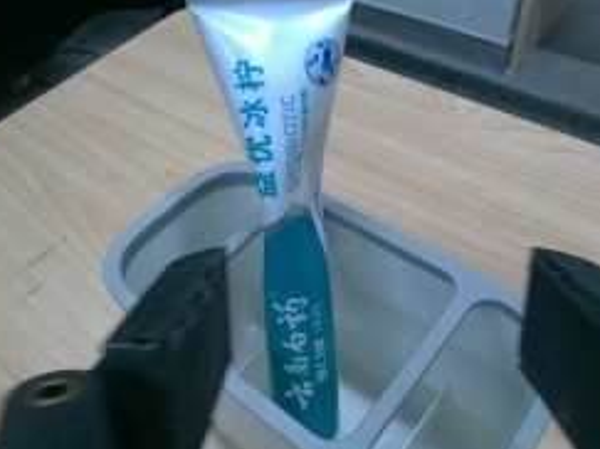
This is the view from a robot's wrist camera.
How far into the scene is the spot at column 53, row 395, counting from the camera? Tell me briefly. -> Somewhere near 2.6 inches.
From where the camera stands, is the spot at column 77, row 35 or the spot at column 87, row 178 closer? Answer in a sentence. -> The spot at column 87, row 178 is nearer the lens.
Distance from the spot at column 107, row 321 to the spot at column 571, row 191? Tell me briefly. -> approx 11.7 inches
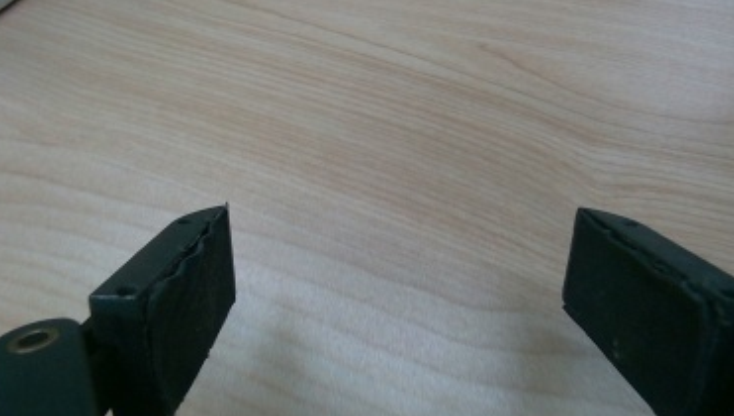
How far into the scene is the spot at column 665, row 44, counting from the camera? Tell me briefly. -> Somewhere near 6.3 inches.
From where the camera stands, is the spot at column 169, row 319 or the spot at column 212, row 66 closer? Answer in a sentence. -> The spot at column 169, row 319 is nearer the lens.
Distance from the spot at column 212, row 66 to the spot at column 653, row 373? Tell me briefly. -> approx 6.5 inches
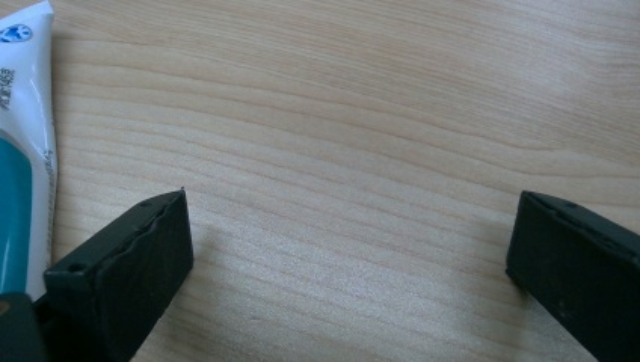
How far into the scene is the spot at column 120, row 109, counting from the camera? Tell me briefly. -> Somewhere near 4.8 inches.
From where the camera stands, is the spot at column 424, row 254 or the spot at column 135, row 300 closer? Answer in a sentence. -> The spot at column 135, row 300 is nearer the lens.
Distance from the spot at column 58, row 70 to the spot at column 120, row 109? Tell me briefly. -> approx 1.5 inches
